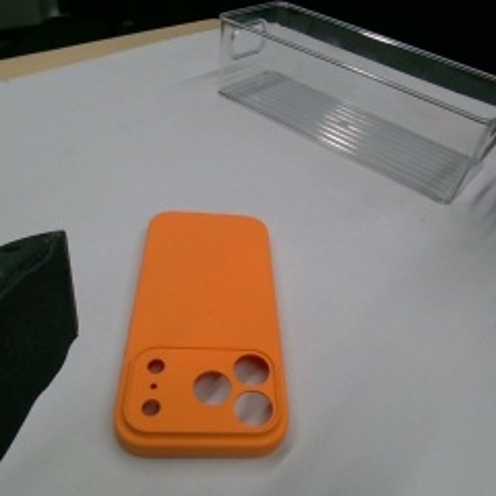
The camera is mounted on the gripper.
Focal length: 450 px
The true width of the orange case near (201, 408) is 7.3 centimeters.
